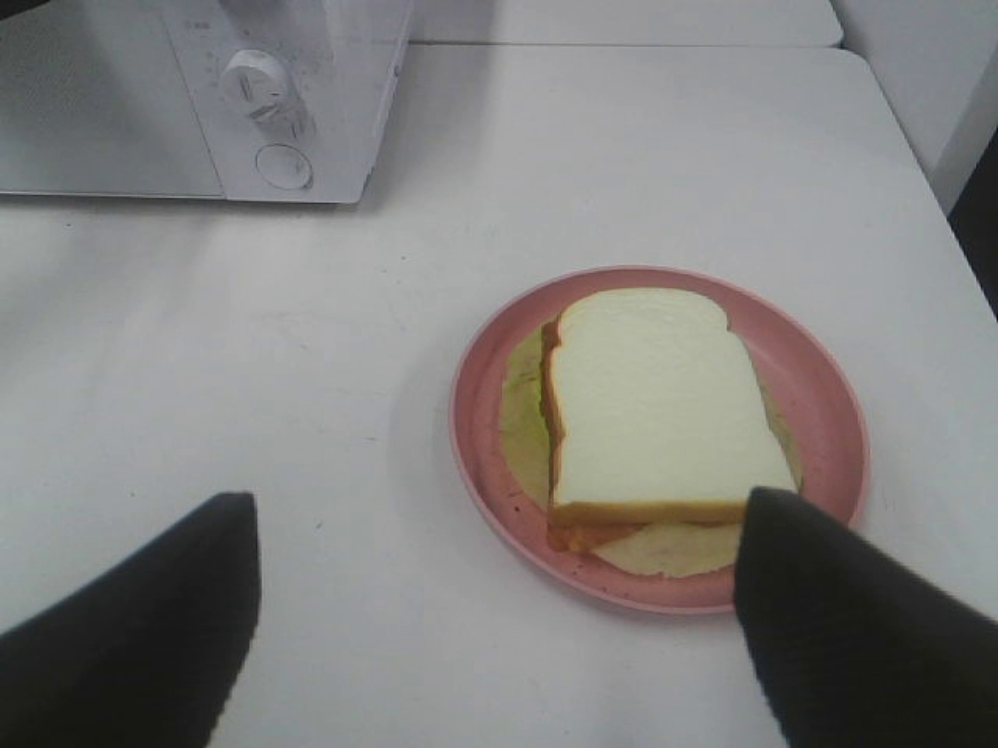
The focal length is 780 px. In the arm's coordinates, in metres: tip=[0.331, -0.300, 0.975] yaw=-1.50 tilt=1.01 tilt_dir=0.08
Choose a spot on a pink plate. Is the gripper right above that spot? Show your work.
Pink plate: pixel (484, 374)
Spot straight below the gripper: below the image
Error right in the image ≈ -0.006 m
Error up in the image ≈ 0.199 m
Image right, in the arm's axes = (cos(yaw), sin(yaw)) = (cos(-1.50), sin(-1.50)) = (0.071, -0.997)
Image up, in the arm's axes = (-sin(yaw), cos(yaw)) = (0.997, 0.071)
Move = error right × image right + error up × image up = -0.006 × (0.071, -0.997) + 0.199 × (0.997, 0.071) = (0.198, 0.020) m
Goal = tip + move = (0.331, -0.300) + (0.198, 0.020) = (0.529, -0.280) m
Distance to move = √(0.198² + 0.020²) = 0.199 m
Lined up (within 0.02 m)? 0.199 ≥ 0.02, so no
